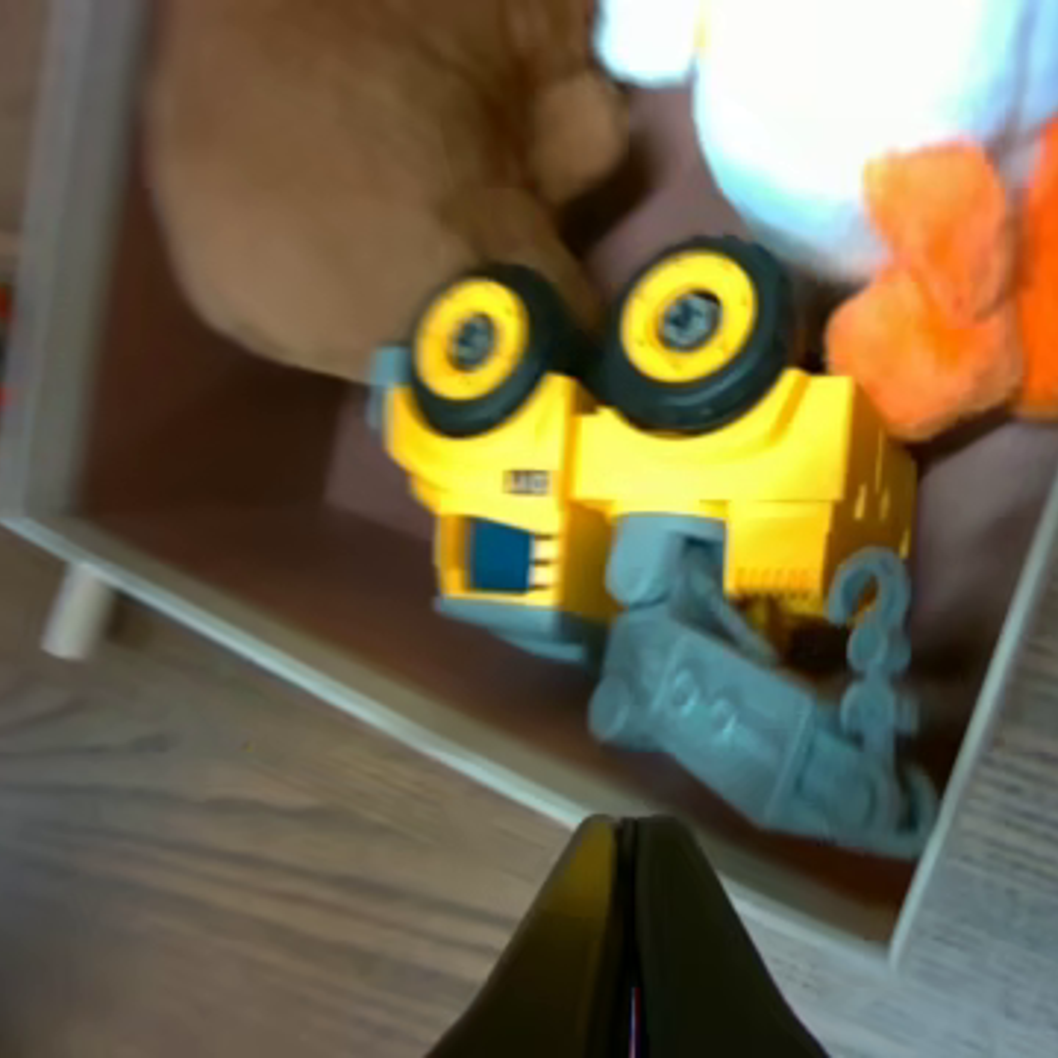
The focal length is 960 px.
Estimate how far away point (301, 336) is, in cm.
19.0
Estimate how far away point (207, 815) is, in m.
0.312
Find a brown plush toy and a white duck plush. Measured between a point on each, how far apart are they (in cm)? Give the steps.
Brown plush toy: pixel (383, 130), depth ≈ 17.1 cm
White duck plush: pixel (906, 119), depth ≈ 13.7 cm
Difference across the image ≈ 8.5 cm
Depth difference = 17.1 − 13.7 = 3.4 cm
Distance = √(difference across the image² + depth difference²) = √(8.5² + 3.4²) = 9.2 cm
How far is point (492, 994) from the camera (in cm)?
6.1
